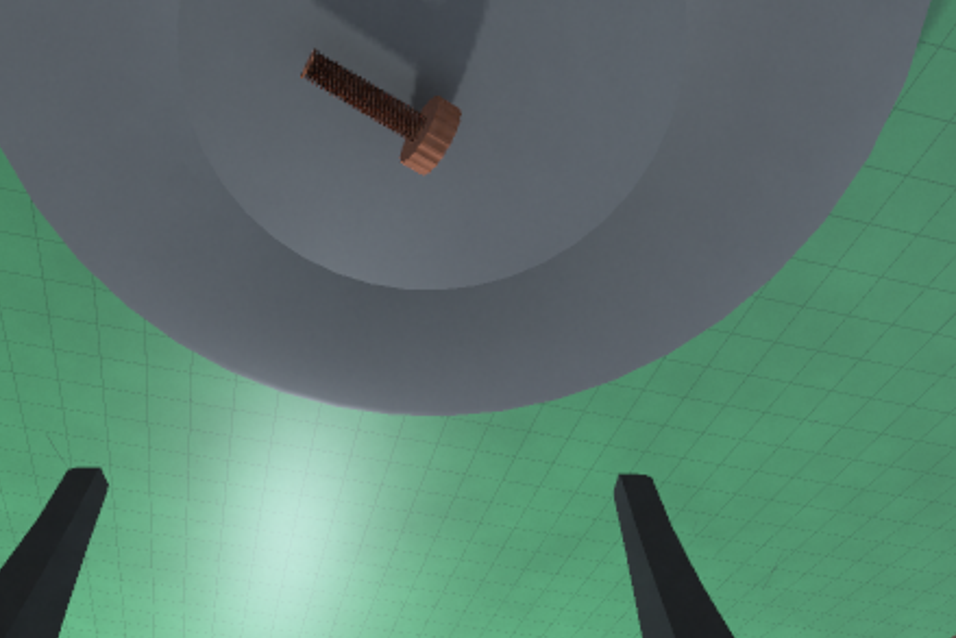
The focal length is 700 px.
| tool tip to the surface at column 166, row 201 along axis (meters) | 0.102 |
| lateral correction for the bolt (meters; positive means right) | 0.009 |
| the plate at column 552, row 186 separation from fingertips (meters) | 0.117 |
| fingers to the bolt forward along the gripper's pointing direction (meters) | 0.094 |
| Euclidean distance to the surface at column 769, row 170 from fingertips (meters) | 0.143 |
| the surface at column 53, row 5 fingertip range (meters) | 0.134 |
